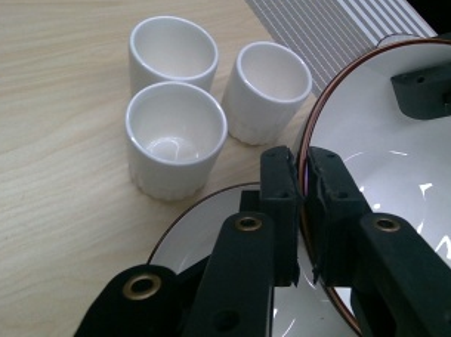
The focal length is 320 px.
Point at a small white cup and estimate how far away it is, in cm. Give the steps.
Position in the image: (175, 121)
Endpoints: (176, 82), (176, 198)
Span in pixels = 198 - 82 = 116 px
Physical span ≈ 8.3 cm
Depth = focal length · physical span / span in pixels = 320 · 8.3 / 116 = 22.9 cm
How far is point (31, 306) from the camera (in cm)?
18.8
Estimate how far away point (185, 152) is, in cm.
25.8
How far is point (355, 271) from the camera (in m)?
0.08
